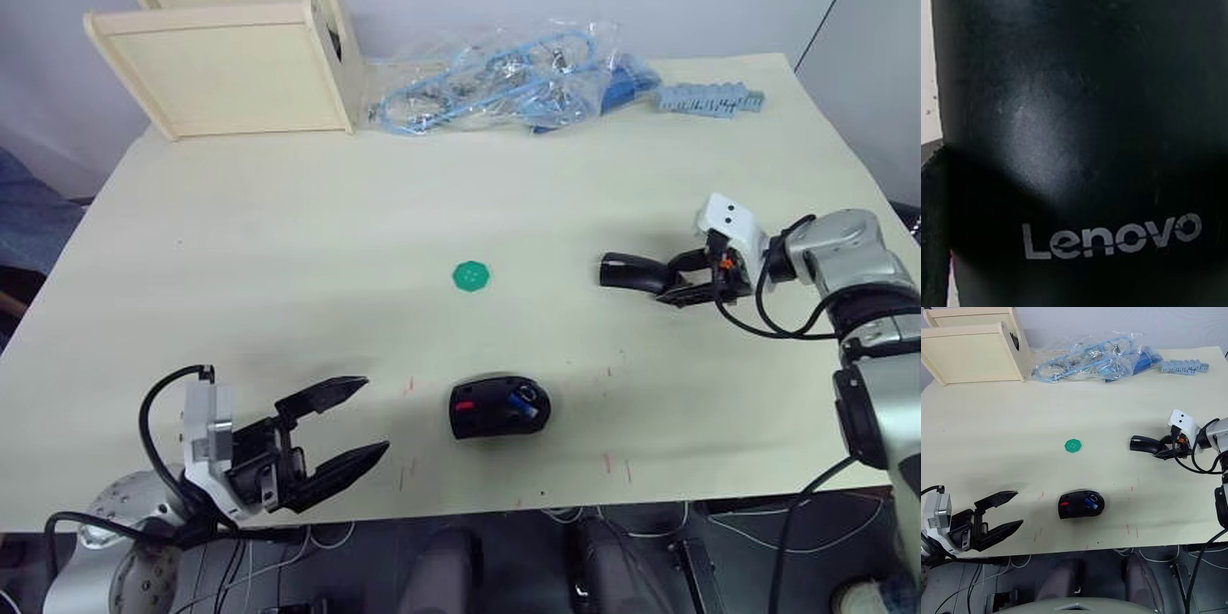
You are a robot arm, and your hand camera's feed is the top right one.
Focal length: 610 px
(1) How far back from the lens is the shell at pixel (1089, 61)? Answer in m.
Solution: 0.087 meters
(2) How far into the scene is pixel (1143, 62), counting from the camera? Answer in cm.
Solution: 8.8 centimeters
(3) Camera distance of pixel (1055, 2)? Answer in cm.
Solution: 8.9 centimeters
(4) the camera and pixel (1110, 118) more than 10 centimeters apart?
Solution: nope
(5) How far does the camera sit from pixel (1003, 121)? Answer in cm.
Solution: 8.9 centimeters
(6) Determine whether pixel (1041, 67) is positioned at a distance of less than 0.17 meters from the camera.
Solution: yep
